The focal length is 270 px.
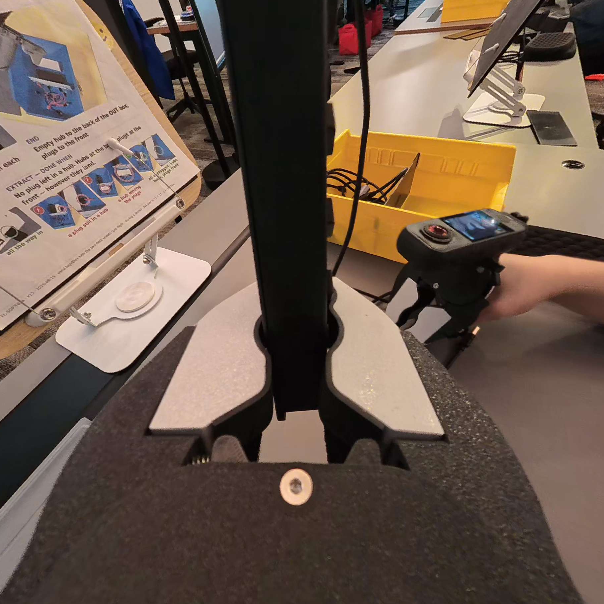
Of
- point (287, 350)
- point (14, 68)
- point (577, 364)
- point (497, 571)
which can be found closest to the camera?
point (497, 571)

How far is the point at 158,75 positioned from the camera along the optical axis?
2.361m

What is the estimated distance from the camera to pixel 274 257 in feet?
0.245

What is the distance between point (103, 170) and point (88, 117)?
0.054m

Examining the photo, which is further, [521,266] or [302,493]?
[521,266]

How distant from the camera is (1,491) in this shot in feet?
0.967

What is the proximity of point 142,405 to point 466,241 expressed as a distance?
228 millimetres

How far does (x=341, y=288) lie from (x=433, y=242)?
0.411ft

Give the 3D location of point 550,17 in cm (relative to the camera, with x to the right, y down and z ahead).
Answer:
(102.0, -117.5, 109.8)

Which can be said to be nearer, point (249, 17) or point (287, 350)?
point (249, 17)

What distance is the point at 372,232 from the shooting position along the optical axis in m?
0.404

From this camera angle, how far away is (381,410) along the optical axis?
0.068 metres

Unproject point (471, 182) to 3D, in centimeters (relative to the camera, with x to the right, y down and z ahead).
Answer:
(29.1, -20.7, 46.1)

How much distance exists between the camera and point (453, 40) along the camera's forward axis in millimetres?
1234

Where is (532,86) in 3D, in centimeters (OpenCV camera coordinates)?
(72.1, -67.6, 83.8)

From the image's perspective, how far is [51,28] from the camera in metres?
0.255

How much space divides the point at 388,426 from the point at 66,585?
6.1 cm

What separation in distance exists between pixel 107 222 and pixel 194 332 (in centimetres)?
29.4

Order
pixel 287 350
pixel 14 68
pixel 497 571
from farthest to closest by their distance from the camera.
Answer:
pixel 14 68
pixel 287 350
pixel 497 571

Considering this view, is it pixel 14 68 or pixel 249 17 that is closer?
pixel 249 17

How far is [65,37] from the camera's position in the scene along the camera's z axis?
0.263 m

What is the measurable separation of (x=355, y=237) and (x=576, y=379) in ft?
1.038

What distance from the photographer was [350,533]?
0.146 ft
